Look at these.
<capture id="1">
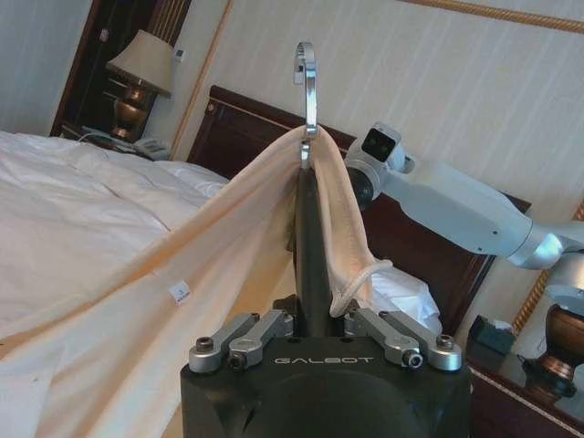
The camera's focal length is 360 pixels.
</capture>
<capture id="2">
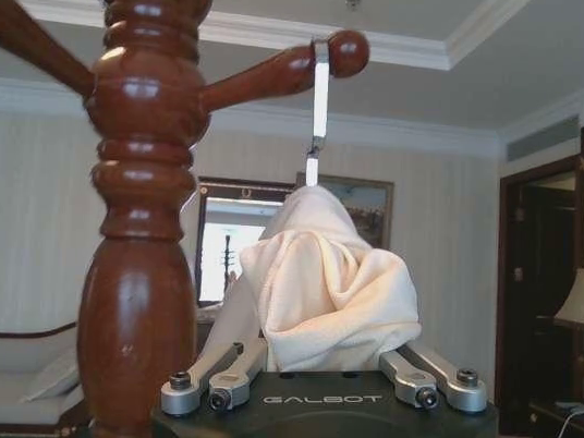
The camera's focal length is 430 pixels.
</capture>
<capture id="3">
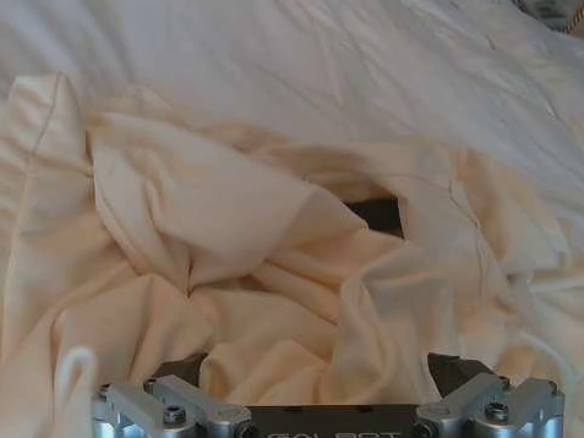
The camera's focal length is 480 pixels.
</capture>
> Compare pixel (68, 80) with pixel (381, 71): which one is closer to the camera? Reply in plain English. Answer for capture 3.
Between pixel (68, 80) and pixel (381, 71), the one closer to the camera is pixel (68, 80).
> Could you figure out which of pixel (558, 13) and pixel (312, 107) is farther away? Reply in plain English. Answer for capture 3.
Out of pixel (558, 13) and pixel (312, 107), the one further from the camera is pixel (558, 13).
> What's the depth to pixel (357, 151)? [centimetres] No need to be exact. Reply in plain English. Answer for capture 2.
Pixel (357, 151) sits 353 centimeters from the camera.
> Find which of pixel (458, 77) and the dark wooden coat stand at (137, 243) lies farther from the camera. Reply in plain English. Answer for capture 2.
Of pixel (458, 77) and the dark wooden coat stand at (137, 243), the one with the larger depth is pixel (458, 77).
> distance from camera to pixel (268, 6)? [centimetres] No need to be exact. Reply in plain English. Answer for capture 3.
The distance from the camera to pixel (268, 6) is 52 centimeters.
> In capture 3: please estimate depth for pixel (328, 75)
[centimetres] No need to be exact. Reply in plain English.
The distance from the camera to pixel (328, 75) comes out to 50 centimeters.
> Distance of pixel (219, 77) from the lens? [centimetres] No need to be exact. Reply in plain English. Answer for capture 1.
The z-distance from the camera to pixel (219, 77) is 241 centimeters.
